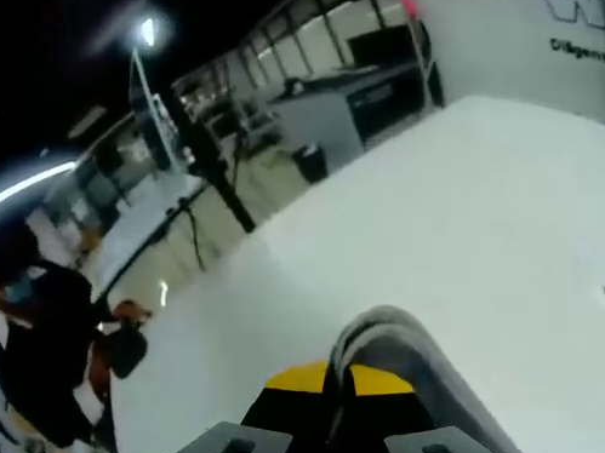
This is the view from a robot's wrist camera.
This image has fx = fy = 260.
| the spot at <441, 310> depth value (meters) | 0.191 |
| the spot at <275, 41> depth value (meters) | 3.532 |
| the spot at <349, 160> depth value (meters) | 2.165 |
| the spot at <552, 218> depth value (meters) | 0.194 |
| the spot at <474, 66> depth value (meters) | 1.606 |
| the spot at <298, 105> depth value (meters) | 2.051 |
